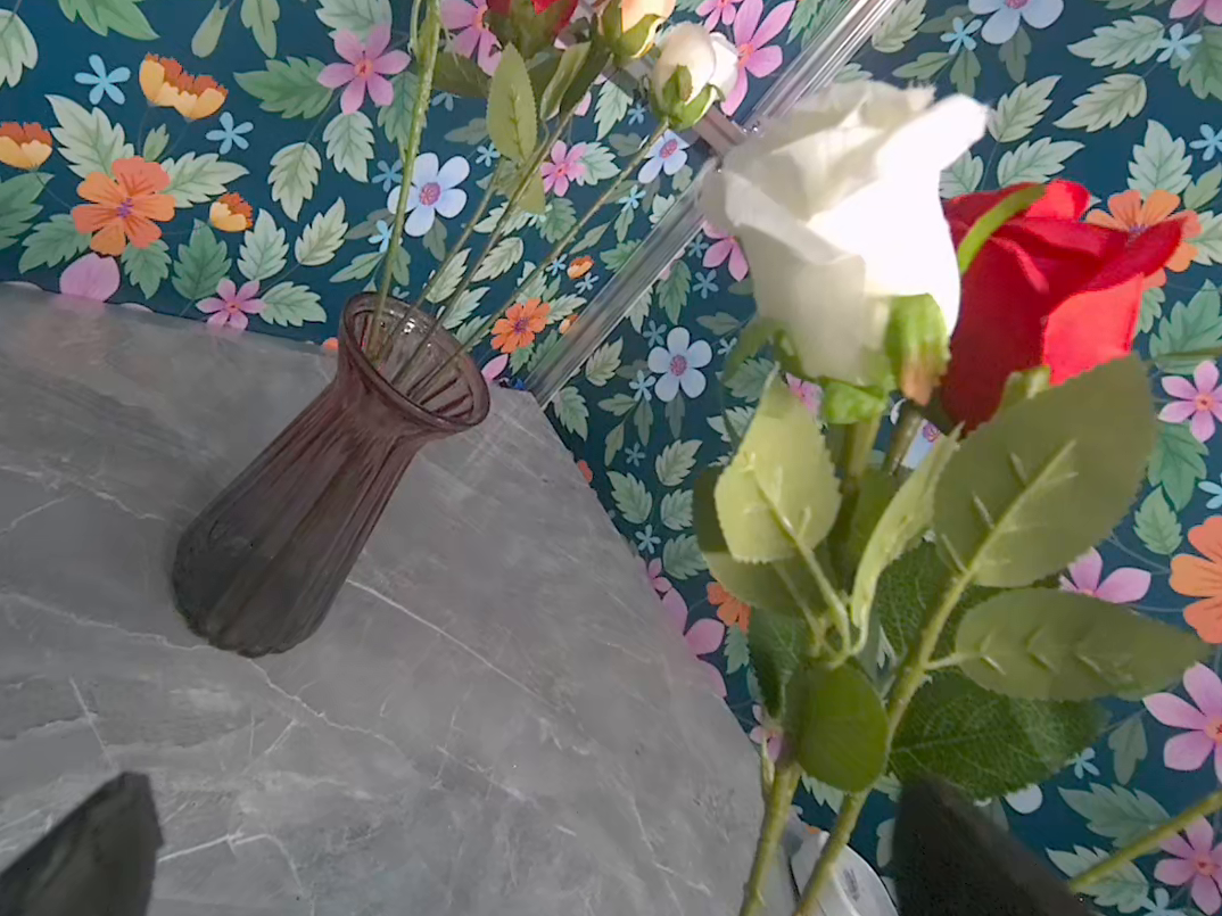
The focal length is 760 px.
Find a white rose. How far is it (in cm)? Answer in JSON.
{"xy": [822, 191], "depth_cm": 14.8}
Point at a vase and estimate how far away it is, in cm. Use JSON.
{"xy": [269, 546], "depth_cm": 44.9}
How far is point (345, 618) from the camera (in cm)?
56.4
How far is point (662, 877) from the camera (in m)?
0.598
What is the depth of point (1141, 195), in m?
0.713
